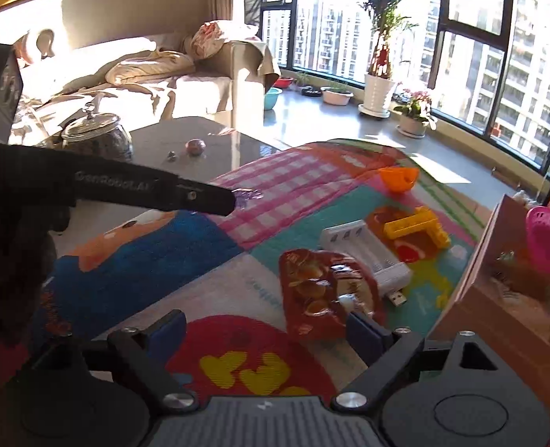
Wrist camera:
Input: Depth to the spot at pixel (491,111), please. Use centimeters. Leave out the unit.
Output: 204.4
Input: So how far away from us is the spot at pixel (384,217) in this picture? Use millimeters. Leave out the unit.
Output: 320
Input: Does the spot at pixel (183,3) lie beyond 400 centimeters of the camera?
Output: No
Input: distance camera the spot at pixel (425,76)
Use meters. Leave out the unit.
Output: 2.385
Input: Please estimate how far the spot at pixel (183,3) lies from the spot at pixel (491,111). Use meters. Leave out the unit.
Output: 2.763
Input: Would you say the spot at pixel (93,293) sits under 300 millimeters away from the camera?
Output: Yes
